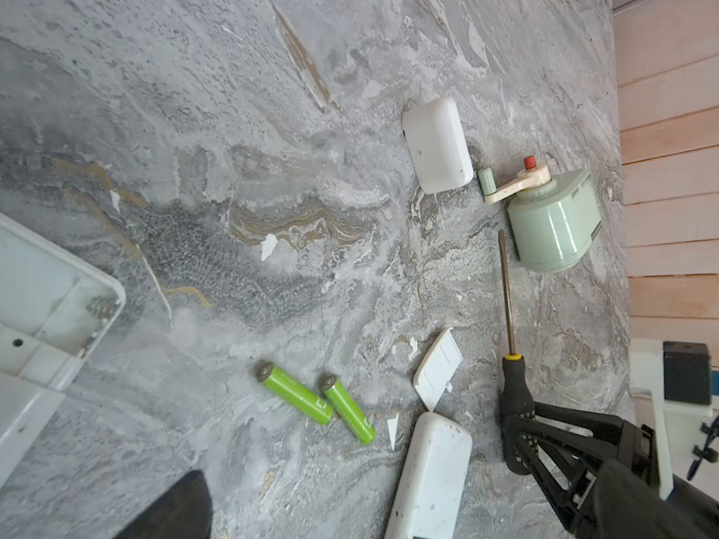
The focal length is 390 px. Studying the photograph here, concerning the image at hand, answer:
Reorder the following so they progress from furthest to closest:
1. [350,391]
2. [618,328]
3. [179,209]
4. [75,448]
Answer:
[618,328] → [350,391] → [179,209] → [75,448]

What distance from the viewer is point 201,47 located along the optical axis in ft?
0.585

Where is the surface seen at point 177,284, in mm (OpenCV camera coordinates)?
(-73, 6, 170)

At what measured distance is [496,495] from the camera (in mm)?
319

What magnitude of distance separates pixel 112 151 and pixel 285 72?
89 millimetres

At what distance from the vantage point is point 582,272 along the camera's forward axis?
0.461 meters

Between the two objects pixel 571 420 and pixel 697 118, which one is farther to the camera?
pixel 697 118

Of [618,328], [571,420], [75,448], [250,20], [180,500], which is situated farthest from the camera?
[618,328]

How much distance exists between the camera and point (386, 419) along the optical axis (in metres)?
0.243

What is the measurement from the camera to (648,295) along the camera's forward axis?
61.8 centimetres

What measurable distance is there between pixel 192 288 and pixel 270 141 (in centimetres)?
7.5

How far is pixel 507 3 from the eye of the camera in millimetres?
355

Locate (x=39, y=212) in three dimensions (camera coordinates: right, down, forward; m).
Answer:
(-0.107, -0.018, 0.144)

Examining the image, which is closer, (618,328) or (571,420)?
(571,420)

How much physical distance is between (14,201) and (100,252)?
0.089ft

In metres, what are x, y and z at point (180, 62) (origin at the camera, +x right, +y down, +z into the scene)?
(-0.074, -0.082, 0.173)

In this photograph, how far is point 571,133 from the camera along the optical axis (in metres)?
0.450

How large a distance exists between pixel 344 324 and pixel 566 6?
1.585 feet

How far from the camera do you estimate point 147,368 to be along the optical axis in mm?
163

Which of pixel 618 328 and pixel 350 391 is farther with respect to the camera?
pixel 618 328

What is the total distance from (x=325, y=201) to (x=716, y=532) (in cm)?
30.9

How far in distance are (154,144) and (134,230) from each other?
3.3 cm

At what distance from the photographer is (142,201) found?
163 millimetres
